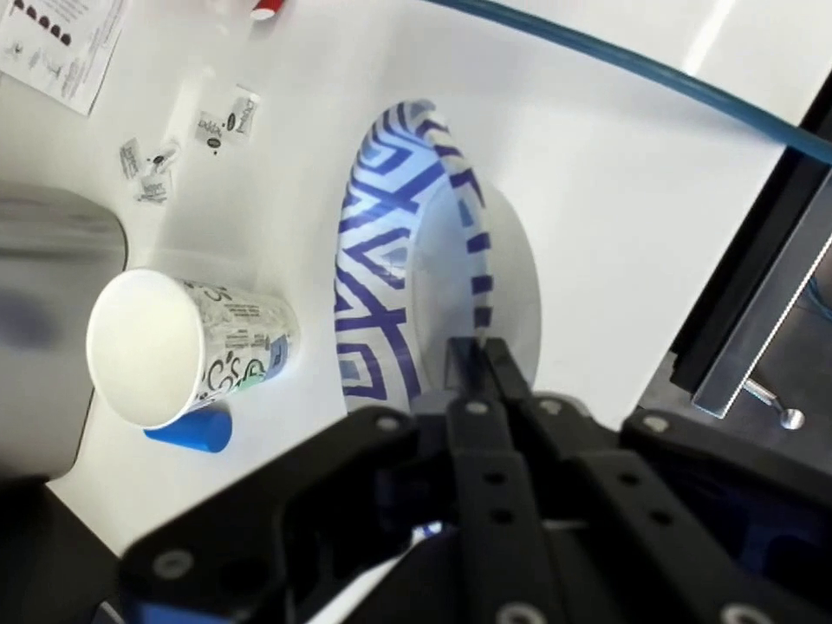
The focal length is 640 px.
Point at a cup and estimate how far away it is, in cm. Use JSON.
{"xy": [152, 347], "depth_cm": 36.9}
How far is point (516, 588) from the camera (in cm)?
7.3
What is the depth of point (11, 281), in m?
0.415
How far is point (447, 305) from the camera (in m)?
0.184
